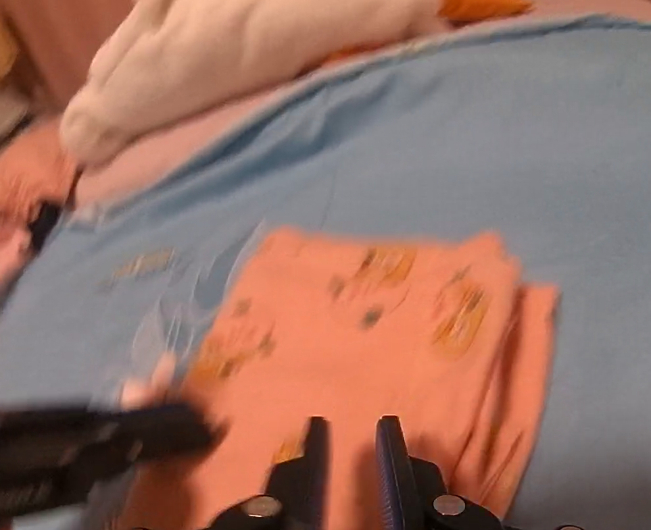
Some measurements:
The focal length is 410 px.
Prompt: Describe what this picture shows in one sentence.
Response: A folded orange cloth with a printed pattern lies on a blue fabric surface, with black gripper parts in the foreground and a fluffy white item behind.

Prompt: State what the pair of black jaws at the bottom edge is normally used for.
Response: Grasping and picking things up

Prompt: Compared with the spot at pixel (209, 405), is the spot at pixel (560, 133) farther from the camera?
Response: yes

Prompt: What distance is the spot at pixel (235, 147) from the camera at?
Response: 16.4 inches

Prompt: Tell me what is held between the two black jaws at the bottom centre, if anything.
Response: Nothing is visibly held between them.

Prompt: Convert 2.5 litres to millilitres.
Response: 2500 millilitres

Prompt: 10 inches: is the white plush toy at (254, 24) farther than that from the camera?
Response: yes

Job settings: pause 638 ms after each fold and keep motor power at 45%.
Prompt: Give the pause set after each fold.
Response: 638 ms

